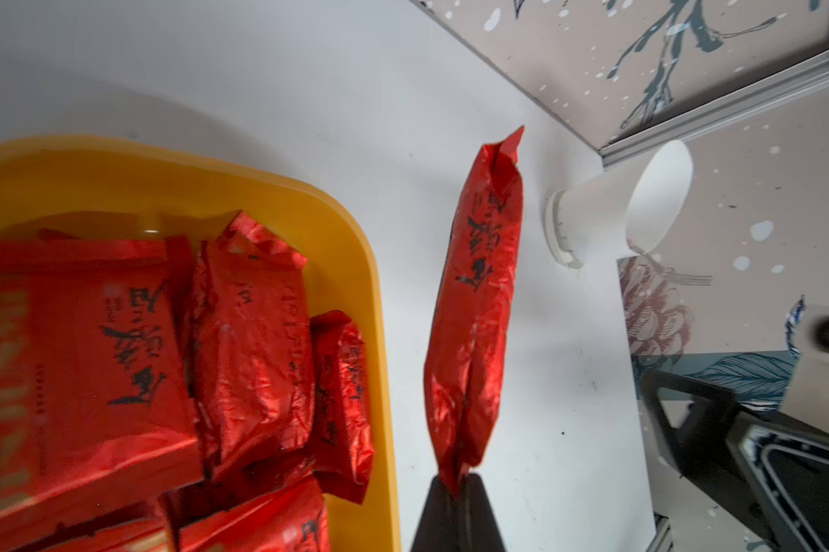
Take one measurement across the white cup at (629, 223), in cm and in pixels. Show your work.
Real size ≈ 12.0 cm
Endpoints: (606, 172), (643, 253)
Apparent size = sqrt((643 - 606)^2 + (253 - 172)^2) = 89 px
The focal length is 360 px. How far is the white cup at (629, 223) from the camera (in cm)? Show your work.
Distance from the camera = focal length * real size / apparent size = 360 * 12.0 / 89 = 48.5 cm
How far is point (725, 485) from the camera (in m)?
0.229
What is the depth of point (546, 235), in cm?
52.6
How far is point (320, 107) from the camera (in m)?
0.282
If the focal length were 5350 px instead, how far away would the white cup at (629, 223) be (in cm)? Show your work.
Distance from the camera = focal length * real size / apparent size = 5350 * 12.0 / 89 = 721.3 cm
